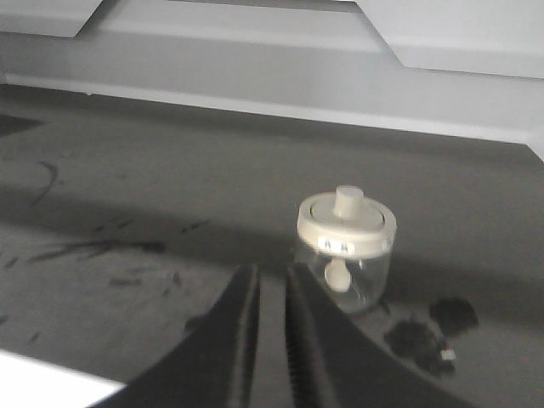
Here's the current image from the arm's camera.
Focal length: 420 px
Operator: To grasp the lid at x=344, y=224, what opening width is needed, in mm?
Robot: 83
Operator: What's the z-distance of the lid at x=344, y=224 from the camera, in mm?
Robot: 343
